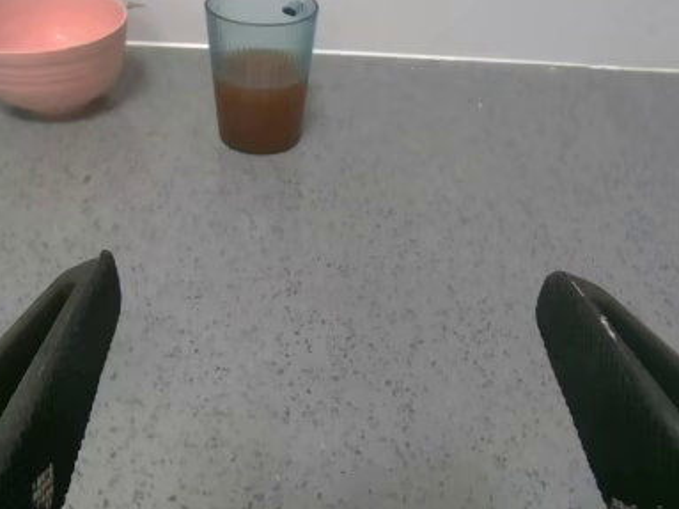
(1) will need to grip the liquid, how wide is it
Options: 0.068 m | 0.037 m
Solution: 0.068 m
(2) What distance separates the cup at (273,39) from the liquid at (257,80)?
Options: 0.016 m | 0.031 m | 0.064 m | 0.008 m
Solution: 0.031 m
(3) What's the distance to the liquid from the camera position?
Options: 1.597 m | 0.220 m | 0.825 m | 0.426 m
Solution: 0.426 m
